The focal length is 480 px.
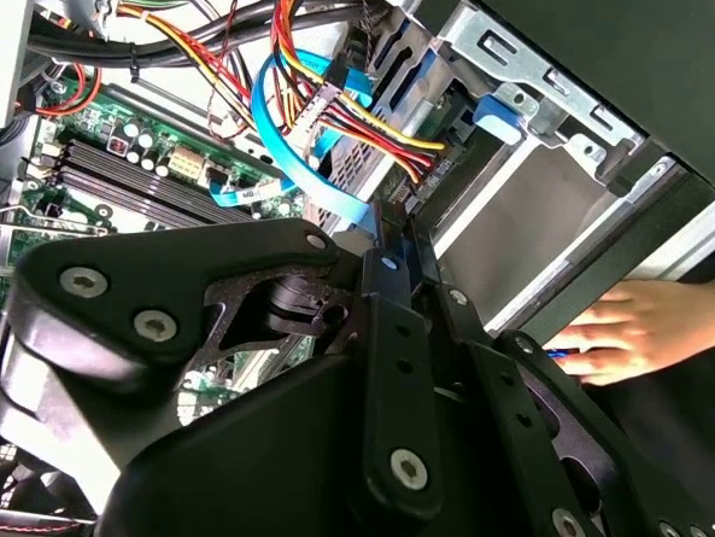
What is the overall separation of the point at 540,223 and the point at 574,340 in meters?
0.238

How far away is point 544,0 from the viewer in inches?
4.89

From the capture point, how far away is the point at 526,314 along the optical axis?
0.664ft

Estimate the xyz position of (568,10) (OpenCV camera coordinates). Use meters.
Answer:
(0.056, -0.069, 0.126)

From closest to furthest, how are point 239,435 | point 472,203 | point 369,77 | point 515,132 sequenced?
point 239,435 → point 515,132 → point 472,203 → point 369,77

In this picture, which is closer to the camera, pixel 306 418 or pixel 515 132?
pixel 306 418

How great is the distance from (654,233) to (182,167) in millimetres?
257

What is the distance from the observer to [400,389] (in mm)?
78

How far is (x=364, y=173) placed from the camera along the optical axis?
0.192 m

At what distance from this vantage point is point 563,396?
0.354 feet

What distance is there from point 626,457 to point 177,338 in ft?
0.288

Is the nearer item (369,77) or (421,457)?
(421,457)

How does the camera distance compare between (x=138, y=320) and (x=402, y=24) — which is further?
(x=402, y=24)

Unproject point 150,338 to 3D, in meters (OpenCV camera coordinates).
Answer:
(-0.030, 0.010, 0.068)

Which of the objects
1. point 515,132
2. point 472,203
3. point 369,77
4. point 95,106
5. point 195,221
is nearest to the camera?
point 515,132

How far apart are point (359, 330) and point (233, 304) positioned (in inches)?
1.03

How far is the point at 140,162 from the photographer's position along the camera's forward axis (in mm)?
298

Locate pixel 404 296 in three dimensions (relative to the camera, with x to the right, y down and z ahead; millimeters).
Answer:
(11, 7, 112)

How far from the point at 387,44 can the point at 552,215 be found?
0.118 m

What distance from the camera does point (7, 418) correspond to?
0.078 m

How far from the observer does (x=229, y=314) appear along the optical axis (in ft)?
0.318

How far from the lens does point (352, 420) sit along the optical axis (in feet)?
0.246

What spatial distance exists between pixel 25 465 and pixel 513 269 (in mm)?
336
